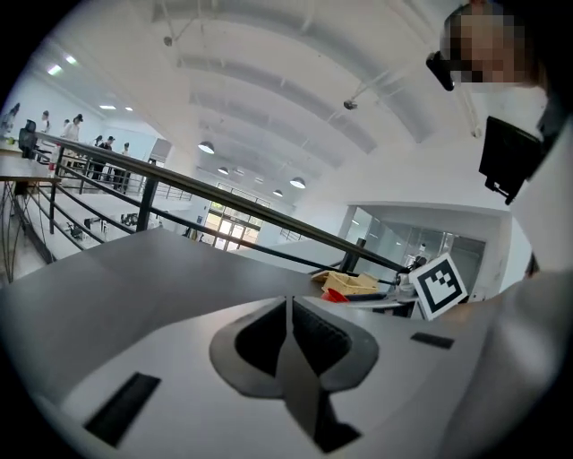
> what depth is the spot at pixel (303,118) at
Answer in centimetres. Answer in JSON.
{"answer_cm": 310.1}
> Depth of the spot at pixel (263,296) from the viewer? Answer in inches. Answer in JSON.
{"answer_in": 16.2}
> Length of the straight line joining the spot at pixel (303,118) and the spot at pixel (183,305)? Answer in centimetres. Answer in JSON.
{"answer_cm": 438.1}
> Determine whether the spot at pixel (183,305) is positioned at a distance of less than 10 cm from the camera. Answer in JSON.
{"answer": false}
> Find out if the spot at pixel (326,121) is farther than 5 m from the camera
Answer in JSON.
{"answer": false}
